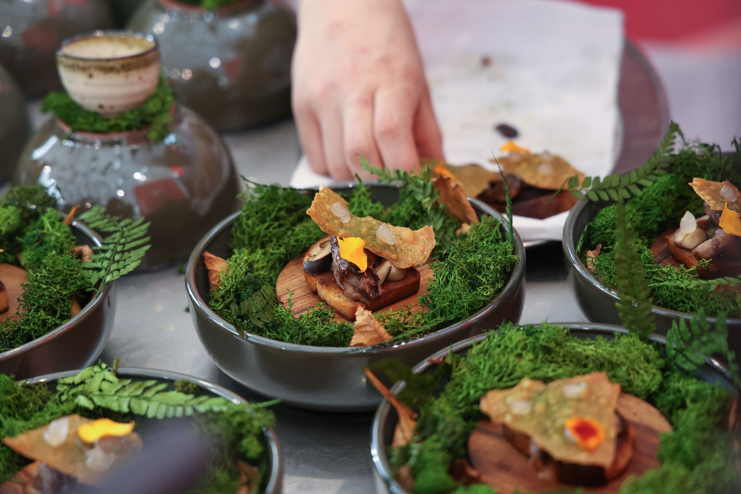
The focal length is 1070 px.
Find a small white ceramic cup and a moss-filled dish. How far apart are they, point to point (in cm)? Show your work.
Small white ceramic cup: at (109, 70), depth ≈ 64.6 cm
Moss-filled dish: at (319, 329), depth ≈ 51.1 cm
Gap in the image plane ≈ 19.8 cm
Depth gap = 64.6 - 51.1 = 13.5 cm
Total distance = √(gap in the image plane² + depth gap²) = √(19.8² + 13.5²) = 24.0 cm
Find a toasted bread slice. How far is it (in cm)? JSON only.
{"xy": [577, 469], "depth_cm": 42.2}
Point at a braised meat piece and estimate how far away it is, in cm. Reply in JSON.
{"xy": [354, 277], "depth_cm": 54.4}
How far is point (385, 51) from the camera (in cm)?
77.4
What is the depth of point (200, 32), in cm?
83.8
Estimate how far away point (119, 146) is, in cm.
66.0
